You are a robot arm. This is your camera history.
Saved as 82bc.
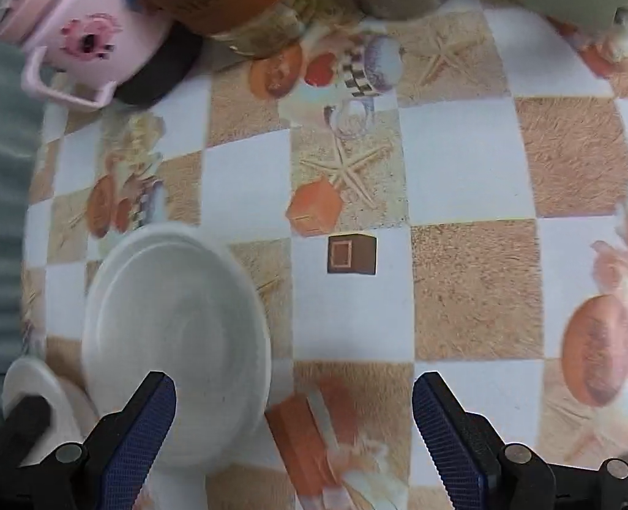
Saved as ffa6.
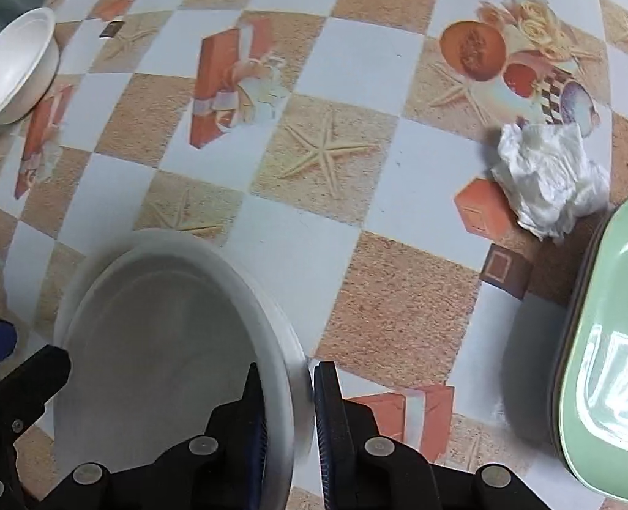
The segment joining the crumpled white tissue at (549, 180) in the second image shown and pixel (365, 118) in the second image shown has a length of 4 inches.
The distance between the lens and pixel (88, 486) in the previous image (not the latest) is 2 inches.
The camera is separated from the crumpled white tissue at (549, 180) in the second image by 6 inches.
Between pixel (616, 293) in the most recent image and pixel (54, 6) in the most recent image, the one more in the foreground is pixel (616, 293) in the most recent image.
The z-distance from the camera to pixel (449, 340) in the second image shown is 6 inches.
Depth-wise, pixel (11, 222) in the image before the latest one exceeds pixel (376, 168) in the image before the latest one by 16 inches.
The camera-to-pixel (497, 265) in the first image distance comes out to 6 inches.
